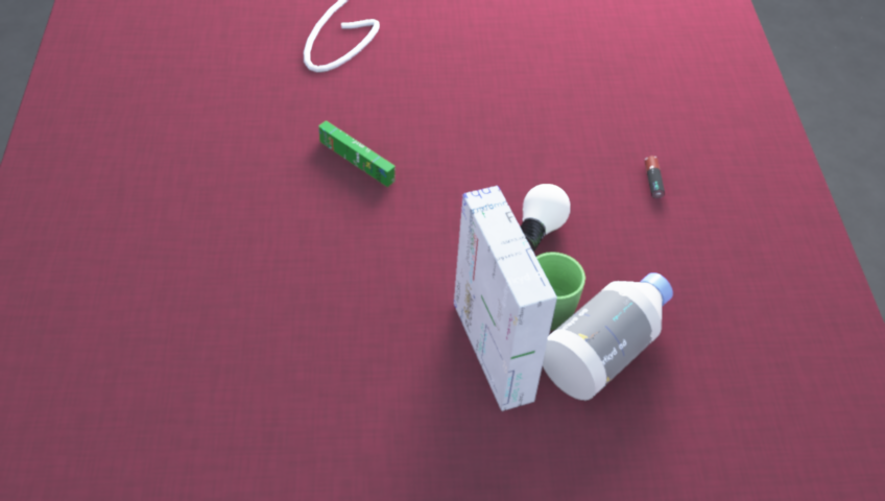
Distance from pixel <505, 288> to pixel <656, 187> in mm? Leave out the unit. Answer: 329
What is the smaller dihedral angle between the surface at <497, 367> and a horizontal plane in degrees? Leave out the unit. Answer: 90
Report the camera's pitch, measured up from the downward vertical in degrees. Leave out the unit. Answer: 40
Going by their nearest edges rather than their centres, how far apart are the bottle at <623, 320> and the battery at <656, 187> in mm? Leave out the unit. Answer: 137
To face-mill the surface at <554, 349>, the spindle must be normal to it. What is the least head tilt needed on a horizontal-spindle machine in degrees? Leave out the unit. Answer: 0
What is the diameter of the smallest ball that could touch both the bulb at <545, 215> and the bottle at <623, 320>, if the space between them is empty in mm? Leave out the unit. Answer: 83
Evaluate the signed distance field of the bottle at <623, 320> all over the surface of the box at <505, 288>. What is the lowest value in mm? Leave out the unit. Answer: 15
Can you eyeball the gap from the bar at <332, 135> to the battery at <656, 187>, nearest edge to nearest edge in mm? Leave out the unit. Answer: 270
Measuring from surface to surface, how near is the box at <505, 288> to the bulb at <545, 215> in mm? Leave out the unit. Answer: 59
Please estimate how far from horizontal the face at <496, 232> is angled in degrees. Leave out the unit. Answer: 0
